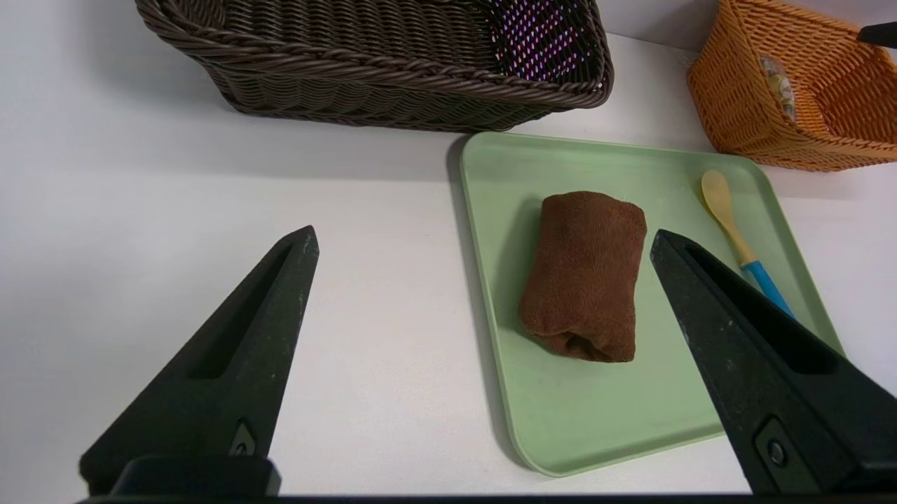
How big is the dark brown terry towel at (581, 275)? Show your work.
Real span ≈ 12.3 cm
Opposite edges: (574, 357), (590, 192)
Span in the image = √((590 - 574)² + (357 - 192)²) = 166 px
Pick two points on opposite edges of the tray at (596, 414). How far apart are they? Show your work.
Real span ≈ 27.2 cm
Opposite edges: (628, 145), (685, 443)
Span in the image = √((685 - 628)² + (443 - 145)²) = 303 px
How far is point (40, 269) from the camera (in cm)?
24.5
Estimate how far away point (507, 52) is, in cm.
41.0
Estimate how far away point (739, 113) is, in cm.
46.4
